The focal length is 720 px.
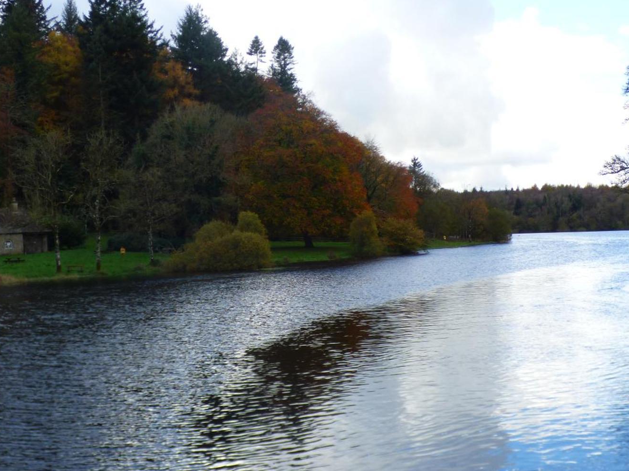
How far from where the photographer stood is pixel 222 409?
1716 centimetres

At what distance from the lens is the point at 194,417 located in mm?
16462

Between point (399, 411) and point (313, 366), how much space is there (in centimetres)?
568

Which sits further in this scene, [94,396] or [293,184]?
[293,184]

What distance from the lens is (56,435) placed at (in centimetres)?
1510

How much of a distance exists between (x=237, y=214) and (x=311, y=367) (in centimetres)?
5126

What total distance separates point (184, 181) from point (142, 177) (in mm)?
4188

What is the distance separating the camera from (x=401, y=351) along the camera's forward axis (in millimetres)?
23885

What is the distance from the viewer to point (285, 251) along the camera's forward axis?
254 ft

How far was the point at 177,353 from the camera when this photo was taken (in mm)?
24080

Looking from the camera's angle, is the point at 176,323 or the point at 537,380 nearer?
the point at 537,380

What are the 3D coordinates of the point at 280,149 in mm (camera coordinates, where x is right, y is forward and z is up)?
(-3636, 76107, 9216)

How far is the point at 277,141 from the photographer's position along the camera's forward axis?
255 feet

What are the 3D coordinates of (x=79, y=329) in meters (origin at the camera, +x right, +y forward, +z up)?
(-9.68, 28.98, -3.86)

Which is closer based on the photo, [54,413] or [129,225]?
[54,413]

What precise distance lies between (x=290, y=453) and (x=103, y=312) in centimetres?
2270

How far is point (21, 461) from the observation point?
13.6m

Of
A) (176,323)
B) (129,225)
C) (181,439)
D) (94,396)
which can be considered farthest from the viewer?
(129,225)

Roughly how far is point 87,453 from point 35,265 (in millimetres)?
47377

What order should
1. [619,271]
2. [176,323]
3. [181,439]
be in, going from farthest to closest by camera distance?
[619,271]
[176,323]
[181,439]

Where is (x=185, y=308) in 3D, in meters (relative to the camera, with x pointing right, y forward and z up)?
(-6.47, 35.52, -3.66)

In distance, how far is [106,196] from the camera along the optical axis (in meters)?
77.7

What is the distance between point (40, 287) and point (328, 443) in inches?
1474
